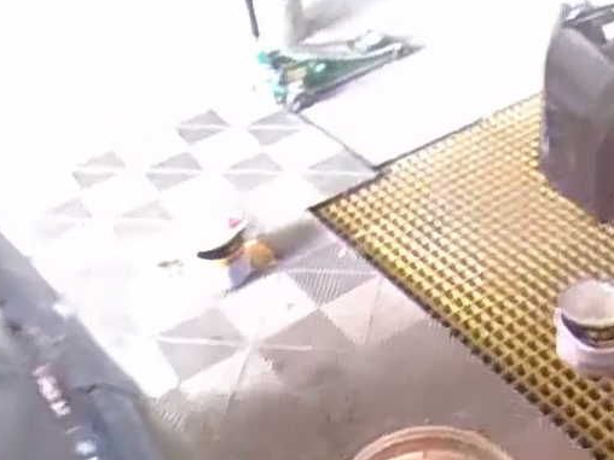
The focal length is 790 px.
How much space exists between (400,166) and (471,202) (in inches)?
10.22

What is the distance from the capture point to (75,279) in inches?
84.57

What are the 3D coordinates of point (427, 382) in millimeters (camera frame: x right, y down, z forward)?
(256, 324, 1681)

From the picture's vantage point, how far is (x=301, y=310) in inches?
77.10

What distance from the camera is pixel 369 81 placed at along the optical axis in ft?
8.82

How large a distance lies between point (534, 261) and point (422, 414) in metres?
0.54

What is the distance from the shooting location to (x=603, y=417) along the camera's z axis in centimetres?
155.1

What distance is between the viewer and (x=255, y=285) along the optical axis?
1969 millimetres

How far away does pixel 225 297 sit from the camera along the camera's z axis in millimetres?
1940

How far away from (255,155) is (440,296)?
736 mm

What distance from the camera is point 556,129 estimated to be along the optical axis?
5.332ft

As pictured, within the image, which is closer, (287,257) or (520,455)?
(520,455)

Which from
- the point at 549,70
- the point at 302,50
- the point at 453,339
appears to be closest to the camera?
the point at 549,70

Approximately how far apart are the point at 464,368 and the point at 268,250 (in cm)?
57.8

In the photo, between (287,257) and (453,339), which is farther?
(287,257)

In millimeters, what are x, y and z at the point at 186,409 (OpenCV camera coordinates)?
(-259, 388, 1723)

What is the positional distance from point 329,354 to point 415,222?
51.1cm

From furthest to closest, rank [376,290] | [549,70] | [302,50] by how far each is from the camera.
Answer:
[302,50] > [376,290] > [549,70]

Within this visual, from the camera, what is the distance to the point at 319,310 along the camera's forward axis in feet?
6.15

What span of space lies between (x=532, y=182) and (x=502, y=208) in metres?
0.11

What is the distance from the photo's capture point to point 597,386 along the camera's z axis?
5.238 feet

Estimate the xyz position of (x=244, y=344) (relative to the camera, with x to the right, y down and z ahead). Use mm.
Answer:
(-146, 270, 1872)

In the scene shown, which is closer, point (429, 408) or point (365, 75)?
point (429, 408)
